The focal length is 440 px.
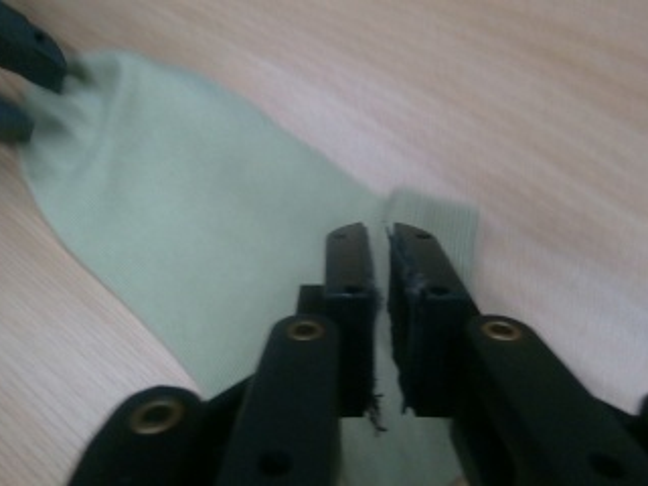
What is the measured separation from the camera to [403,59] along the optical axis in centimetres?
16.4

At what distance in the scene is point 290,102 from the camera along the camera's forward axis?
0.162 m

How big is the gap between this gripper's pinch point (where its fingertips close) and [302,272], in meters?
0.021

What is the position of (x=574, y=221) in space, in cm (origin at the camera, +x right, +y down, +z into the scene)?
(7.8, -0.7, 13.6)

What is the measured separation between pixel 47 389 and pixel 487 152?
6.14 inches

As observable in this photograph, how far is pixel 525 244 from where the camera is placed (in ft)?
0.442

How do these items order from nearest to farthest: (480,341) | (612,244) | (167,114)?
(480,341) → (612,244) → (167,114)

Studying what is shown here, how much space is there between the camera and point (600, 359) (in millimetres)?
121

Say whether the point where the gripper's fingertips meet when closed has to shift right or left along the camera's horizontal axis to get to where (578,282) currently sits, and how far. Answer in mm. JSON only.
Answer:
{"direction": "right", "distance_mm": 64}

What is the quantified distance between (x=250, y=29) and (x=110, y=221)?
9.4cm

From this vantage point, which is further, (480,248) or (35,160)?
(35,160)

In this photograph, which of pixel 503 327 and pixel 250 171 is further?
pixel 250 171

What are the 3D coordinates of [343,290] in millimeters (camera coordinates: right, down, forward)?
(3, 9, 79)

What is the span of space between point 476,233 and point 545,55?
78mm

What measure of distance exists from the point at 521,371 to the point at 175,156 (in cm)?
13.1

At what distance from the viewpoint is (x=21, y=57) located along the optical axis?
0.493 ft

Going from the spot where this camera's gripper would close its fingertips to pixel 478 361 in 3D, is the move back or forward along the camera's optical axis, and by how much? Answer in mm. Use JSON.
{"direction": "back", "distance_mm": 47}

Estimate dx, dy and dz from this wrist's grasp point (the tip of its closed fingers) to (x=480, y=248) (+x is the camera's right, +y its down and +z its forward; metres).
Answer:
(0.037, -0.005, 0.023)

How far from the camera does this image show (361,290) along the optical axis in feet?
0.261

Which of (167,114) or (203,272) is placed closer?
(203,272)

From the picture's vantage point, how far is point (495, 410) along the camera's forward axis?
0.192ft

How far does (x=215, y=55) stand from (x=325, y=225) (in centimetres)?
9.0

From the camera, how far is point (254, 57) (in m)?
0.171

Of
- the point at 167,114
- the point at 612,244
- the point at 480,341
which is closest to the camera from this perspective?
the point at 480,341

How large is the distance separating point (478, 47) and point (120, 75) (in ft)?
0.440

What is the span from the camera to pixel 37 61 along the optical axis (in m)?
0.152

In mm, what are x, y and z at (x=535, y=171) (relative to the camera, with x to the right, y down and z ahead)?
(70, -24, 143)
